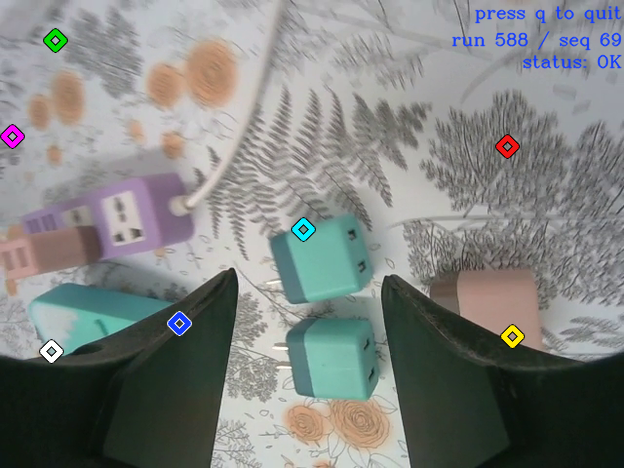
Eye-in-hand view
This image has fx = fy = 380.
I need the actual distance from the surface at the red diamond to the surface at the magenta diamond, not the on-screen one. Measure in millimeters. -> About 408 mm apart.
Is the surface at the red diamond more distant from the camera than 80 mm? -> Yep
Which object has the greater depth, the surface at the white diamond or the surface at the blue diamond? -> The surface at the white diamond is further.
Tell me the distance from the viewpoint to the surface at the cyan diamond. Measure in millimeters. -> About 204 mm.
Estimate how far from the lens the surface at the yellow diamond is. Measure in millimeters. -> Roughly 166 mm.
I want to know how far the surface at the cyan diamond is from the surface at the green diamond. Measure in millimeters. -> Looks like 265 mm.
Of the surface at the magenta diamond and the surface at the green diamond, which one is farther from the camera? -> The surface at the magenta diamond.
